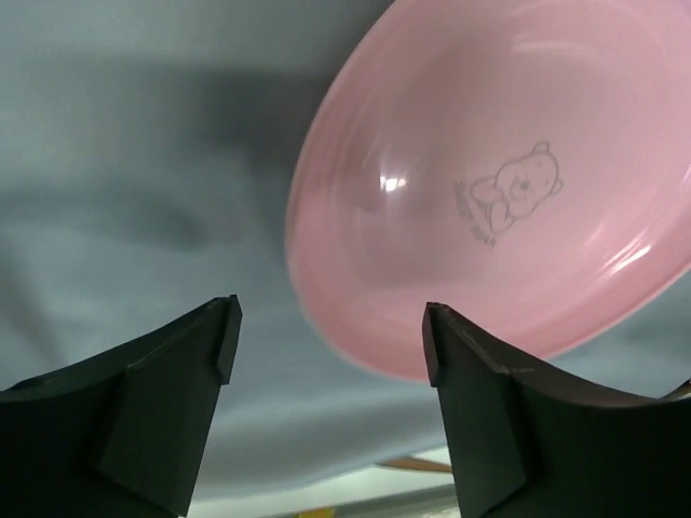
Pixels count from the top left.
The grey cloth at <154, 116> lies at roughly 127 mm from the camera.
The lateral move that lines the hand up with the grey cloth at <154, 116> is 52 mm left.
